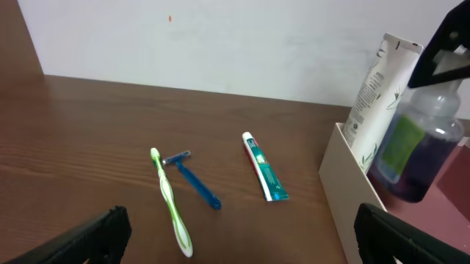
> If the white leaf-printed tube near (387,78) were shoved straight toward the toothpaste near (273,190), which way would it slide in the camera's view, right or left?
left
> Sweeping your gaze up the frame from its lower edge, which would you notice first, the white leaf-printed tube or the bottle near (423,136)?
the bottle
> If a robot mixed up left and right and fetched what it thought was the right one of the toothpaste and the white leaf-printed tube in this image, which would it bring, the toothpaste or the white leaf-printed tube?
the toothpaste
